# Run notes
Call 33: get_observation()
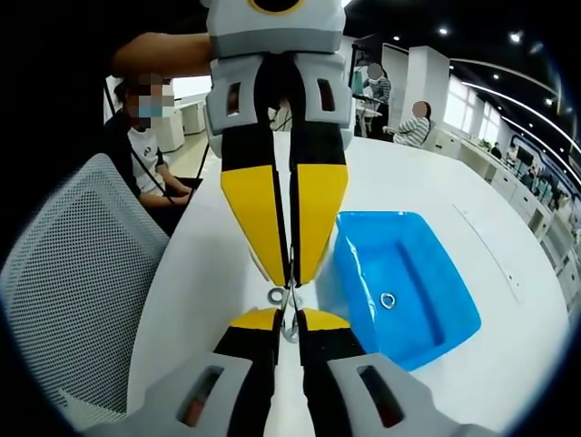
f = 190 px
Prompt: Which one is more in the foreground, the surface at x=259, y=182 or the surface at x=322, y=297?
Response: the surface at x=259, y=182

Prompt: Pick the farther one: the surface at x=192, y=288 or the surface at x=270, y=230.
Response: the surface at x=192, y=288

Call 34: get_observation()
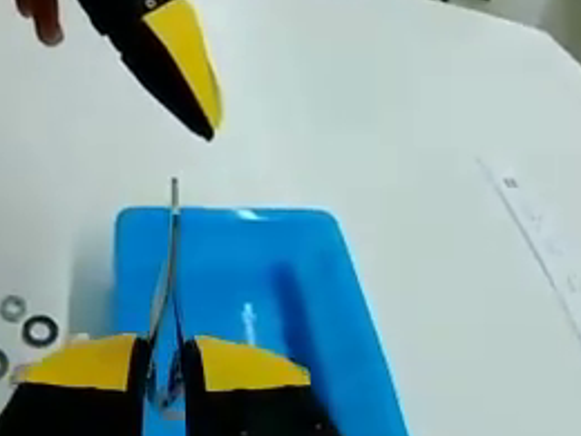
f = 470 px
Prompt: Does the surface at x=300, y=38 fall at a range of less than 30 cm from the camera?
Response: no

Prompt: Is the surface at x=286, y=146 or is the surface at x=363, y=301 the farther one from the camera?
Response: the surface at x=286, y=146

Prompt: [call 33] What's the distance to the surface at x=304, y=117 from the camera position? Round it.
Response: about 8 cm

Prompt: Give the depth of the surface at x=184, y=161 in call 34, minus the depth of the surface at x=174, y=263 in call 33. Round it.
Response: 14 cm

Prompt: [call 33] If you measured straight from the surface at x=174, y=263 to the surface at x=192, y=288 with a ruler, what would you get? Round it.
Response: about 5 cm

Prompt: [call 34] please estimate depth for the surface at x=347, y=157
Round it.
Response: about 40 cm

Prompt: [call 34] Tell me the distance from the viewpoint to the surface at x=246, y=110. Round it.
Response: about 40 cm

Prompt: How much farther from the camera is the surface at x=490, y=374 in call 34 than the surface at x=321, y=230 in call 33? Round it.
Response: 22 cm

